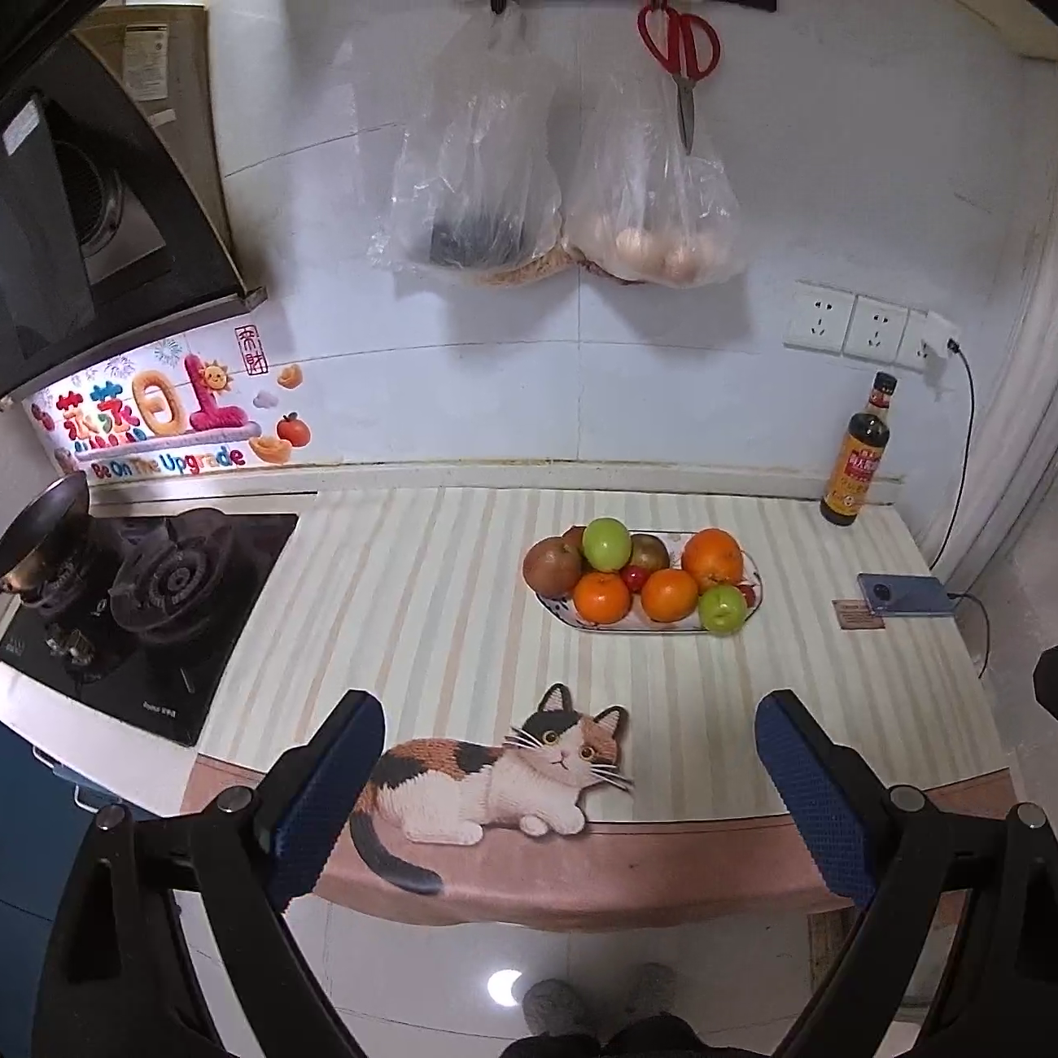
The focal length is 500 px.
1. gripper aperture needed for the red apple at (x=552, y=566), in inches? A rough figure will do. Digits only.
3
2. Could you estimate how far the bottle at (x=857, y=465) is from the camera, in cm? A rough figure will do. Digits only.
62
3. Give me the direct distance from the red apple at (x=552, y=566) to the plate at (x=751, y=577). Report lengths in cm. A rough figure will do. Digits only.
25
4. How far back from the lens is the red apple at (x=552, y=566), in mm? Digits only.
542
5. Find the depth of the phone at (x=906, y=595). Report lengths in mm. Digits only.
593
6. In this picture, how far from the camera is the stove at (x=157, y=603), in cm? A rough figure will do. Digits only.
55
